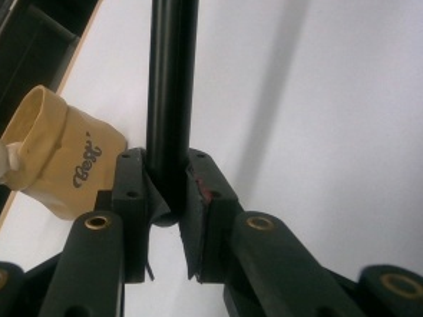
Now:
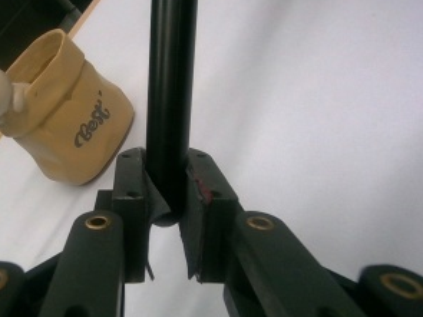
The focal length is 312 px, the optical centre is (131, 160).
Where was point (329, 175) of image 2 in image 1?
[297, 180]
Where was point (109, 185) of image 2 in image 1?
hidden
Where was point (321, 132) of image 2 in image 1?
[287, 138]
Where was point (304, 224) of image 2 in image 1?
hidden
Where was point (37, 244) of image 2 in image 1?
hidden
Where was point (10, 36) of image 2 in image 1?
[22, 77]
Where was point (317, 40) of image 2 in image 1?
[274, 45]
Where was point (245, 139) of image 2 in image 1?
[222, 155]
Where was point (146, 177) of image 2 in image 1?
on the gripper
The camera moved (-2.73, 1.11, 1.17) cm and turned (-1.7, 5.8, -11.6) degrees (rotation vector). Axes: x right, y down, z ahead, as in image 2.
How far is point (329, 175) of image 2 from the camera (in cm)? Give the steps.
Match in image 1: (297, 180)
Lens distortion: small
With the camera's turn undone = (297, 180) rotated by (1.7, -5.8, 11.6) degrees = (252, 198)
Shift in x = 252 - 329 = -77 px
Pixels from centre = 252 - 131 = 121 px
Depth = (focal length * move right - pixels from centre * move ahead) / shift = (312 * (-2.73) - 121 * 1.17) / (-77) = (-851.76 - 141.57) / (-77) = -993.33 / (-77) = 12.9 cm
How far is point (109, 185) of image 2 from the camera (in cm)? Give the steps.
Match in image 1: hidden, so can't triangulate
Depth ~ 21.2 cm
